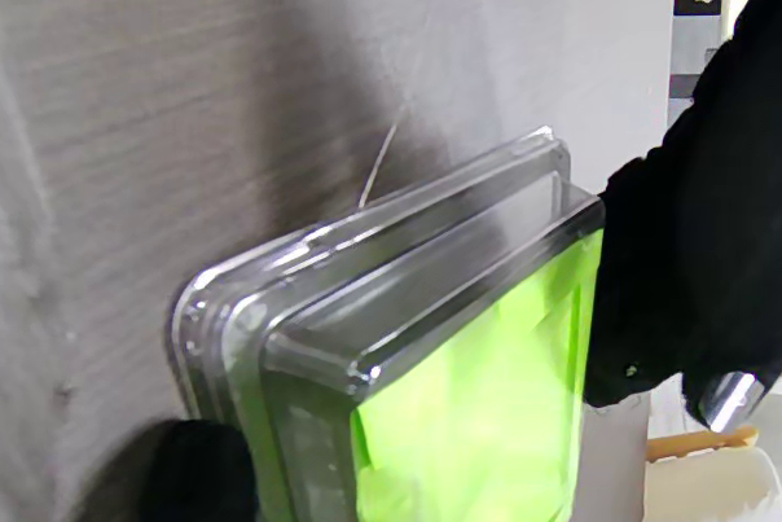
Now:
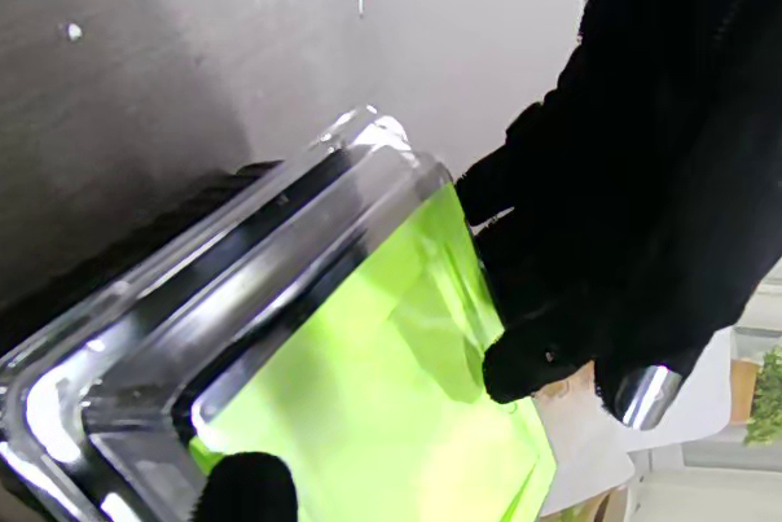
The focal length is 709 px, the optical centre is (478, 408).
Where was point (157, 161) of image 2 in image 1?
out of view
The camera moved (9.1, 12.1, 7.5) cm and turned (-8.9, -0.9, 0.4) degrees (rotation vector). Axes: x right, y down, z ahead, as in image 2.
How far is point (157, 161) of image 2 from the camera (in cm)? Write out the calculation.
Same point in image 1: out of view, so can't triangulate
Depth by eye ≈ 22.2 cm
